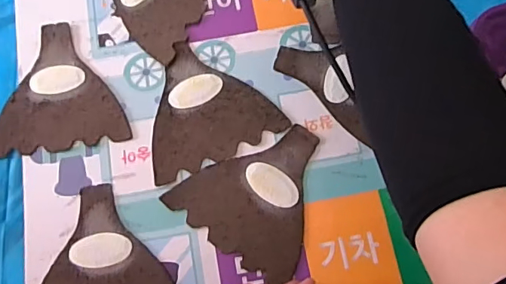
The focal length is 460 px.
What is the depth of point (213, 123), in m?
0.420
